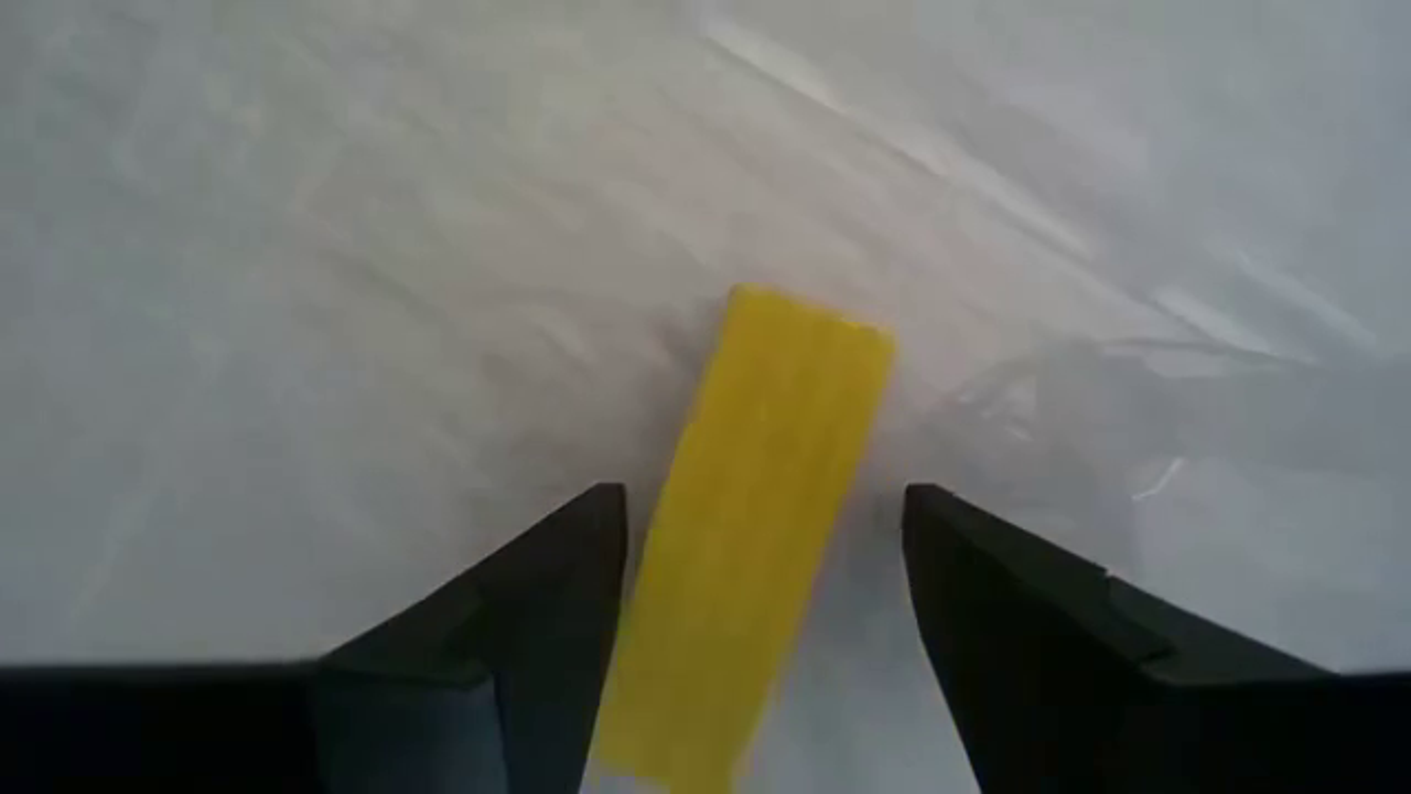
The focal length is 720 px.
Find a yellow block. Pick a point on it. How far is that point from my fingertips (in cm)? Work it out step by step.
Where the fingertips would meet: at (771, 519), depth: about 10.9 cm
Yellow block: at (772, 444), depth: about 10.3 cm
Ahead = object depth - fingertip depth = 10.3 - 10.9 = -0.6 cm
Right of the fingertips: about 0.0 cm
Down from the fingertips: about -1.2 cm
Total distance = sqrt(ahead^2 + right^2 + down^2) = sqrt((-0.6)^2 + 0.0^2 + (-1.2)^2) = 1.3 cm
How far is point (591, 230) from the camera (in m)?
0.121
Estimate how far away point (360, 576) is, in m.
0.129
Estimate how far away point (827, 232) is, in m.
0.118
